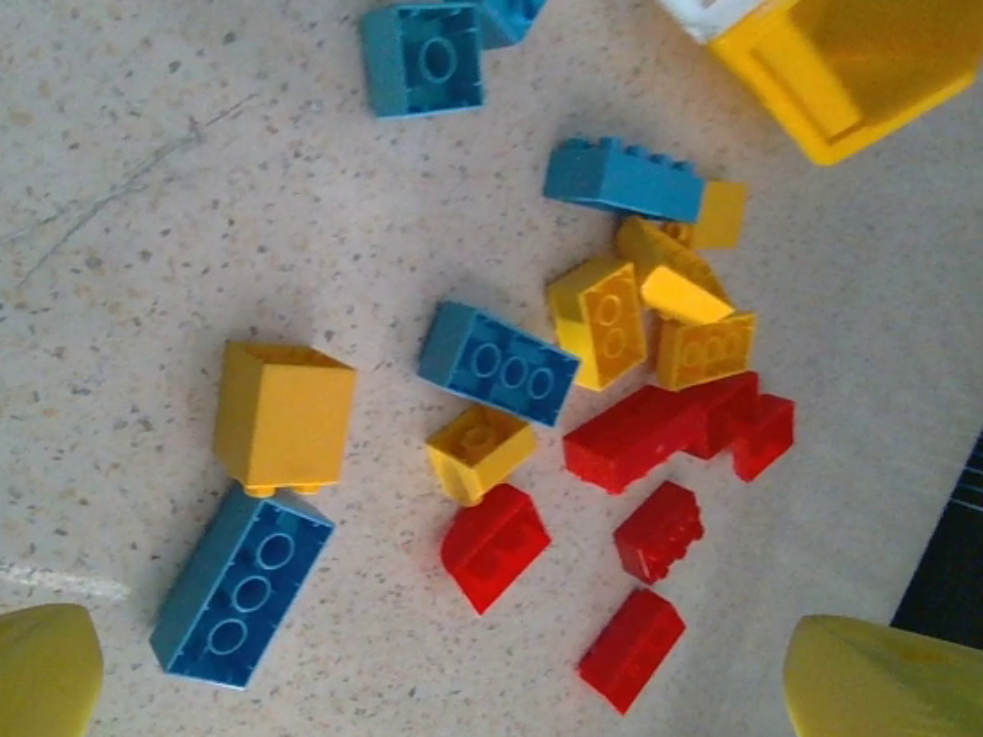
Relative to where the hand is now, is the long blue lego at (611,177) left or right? right
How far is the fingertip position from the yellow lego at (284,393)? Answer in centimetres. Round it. 13
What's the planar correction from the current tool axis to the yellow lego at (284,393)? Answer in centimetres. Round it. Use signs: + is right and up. [-5, -2]
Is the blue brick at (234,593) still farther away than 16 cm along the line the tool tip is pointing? No
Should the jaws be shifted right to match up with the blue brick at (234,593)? No
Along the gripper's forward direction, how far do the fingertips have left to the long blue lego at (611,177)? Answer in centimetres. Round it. 20
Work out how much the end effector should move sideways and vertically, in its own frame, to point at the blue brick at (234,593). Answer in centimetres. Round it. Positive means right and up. [-7, -9]
